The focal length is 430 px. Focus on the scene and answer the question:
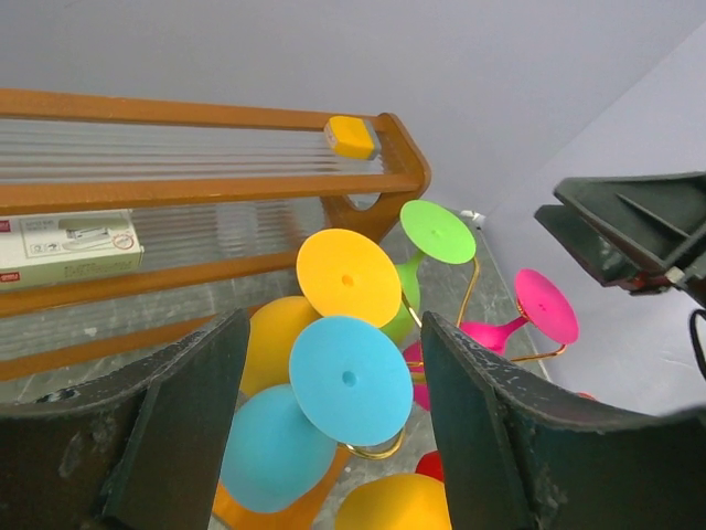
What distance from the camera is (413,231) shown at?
0.363 metres

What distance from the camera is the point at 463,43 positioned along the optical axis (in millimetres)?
650

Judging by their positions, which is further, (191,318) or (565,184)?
(191,318)

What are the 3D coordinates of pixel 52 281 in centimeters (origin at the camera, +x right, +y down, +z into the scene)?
(-25.4, 1.1, 36.3)

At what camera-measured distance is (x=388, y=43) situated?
0.624 m

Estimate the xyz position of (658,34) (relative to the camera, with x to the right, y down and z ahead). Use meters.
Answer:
(0.506, -0.385, 0.705)

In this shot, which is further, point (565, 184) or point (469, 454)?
point (565, 184)

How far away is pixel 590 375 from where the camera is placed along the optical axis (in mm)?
833

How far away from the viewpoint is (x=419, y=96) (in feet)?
2.360

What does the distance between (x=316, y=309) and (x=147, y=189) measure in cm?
15.7

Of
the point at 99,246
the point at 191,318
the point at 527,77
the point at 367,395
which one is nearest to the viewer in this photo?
the point at 367,395

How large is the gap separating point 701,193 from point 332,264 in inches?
9.09

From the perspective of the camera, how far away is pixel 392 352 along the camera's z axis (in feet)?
0.843

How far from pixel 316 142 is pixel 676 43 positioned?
2.322 feet

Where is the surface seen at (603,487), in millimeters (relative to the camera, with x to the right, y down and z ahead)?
(29, 25, 48)

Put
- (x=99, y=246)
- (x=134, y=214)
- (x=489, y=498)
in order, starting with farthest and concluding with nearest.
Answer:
(x=134, y=214), (x=99, y=246), (x=489, y=498)

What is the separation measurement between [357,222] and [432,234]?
203 mm

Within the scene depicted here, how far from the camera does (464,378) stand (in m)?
0.098

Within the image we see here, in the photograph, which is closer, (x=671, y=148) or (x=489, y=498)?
(x=489, y=498)

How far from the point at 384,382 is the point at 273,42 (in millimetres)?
517

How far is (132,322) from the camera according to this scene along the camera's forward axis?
53.9cm

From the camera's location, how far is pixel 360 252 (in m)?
0.297

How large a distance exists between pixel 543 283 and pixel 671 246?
134mm
